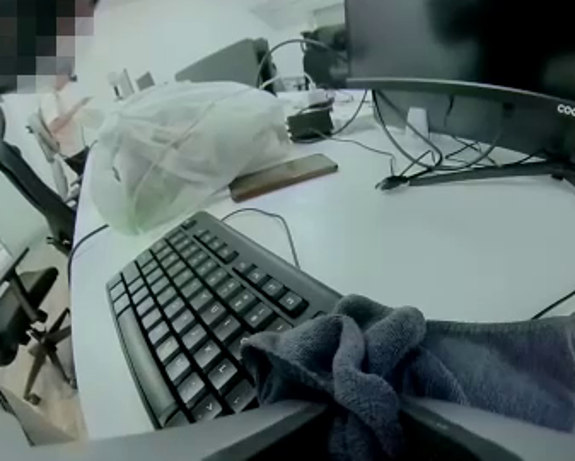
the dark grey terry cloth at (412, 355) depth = 3.6in
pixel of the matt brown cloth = no matt brown cloth in this image
